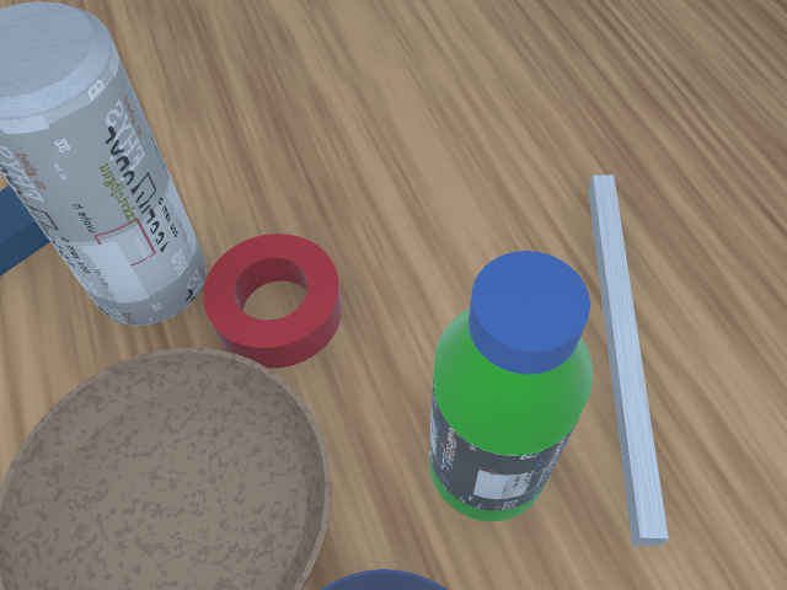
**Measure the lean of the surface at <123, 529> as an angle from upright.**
~90°

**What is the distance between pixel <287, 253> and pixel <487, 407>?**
~15.2 cm

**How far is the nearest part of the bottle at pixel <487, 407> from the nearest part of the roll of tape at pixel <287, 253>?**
~6.3 cm

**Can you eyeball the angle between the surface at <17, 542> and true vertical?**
~30°

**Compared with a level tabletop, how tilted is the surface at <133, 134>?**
~90°

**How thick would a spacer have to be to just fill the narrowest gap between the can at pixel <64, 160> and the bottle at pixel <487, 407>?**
~12.5 cm

